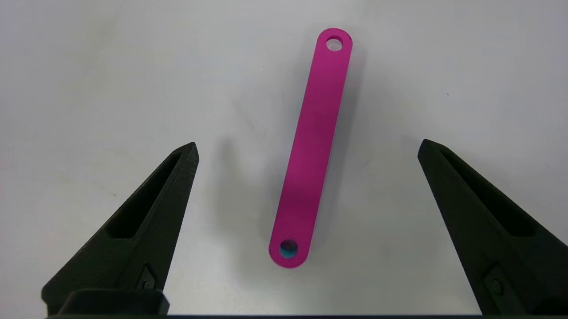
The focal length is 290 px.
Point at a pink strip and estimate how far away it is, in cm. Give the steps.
Location: (294, 223)
Endpoints: (284, 267), (339, 29)
Size in pixels = √((339 - 284)² + (267 - 29)²) = 244 px
Real size ≈ 13.1 cm
Depth = focal length × real size / size in pixels = 290 × 13.1 / 244 = 15.6 cm
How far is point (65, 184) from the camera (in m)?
0.163
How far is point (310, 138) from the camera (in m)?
0.152
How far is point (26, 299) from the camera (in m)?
0.152
